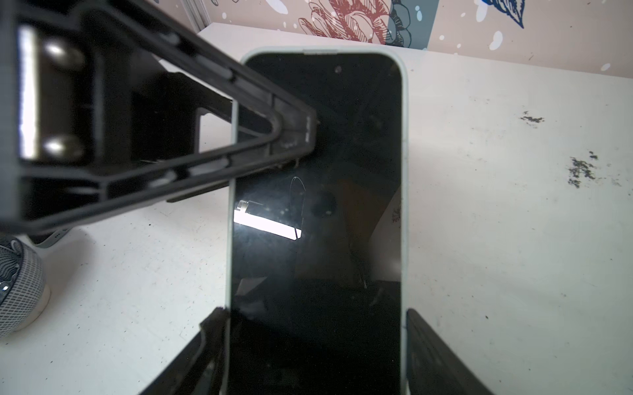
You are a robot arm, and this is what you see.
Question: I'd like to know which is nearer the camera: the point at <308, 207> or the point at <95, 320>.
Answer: point at <308, 207>

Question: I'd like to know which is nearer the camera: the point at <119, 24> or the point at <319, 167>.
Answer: point at <119, 24>

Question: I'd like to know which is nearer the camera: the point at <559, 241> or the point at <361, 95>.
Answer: point at <361, 95>

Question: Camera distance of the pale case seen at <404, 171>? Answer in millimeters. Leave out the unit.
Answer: 91

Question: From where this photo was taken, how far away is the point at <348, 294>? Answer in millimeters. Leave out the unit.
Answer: 91

